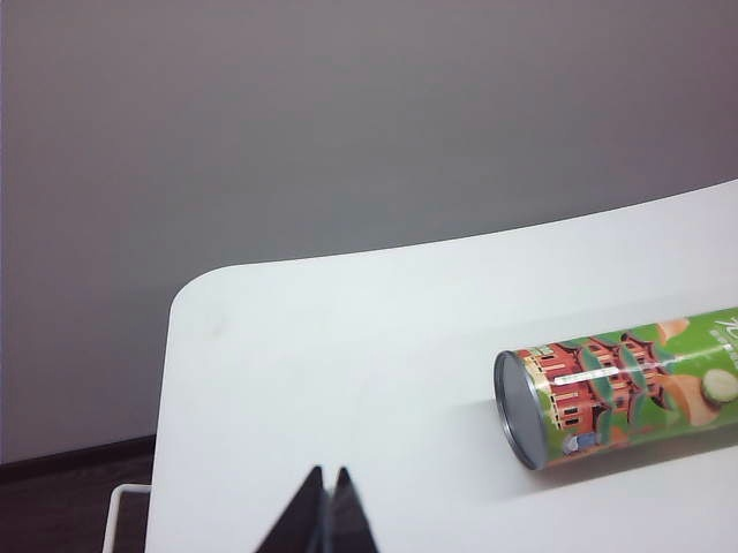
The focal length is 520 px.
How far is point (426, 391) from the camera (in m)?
0.352
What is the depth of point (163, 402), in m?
0.361
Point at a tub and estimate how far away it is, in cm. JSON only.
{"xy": [630, 386], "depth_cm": 26.9}
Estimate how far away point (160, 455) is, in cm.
32.8
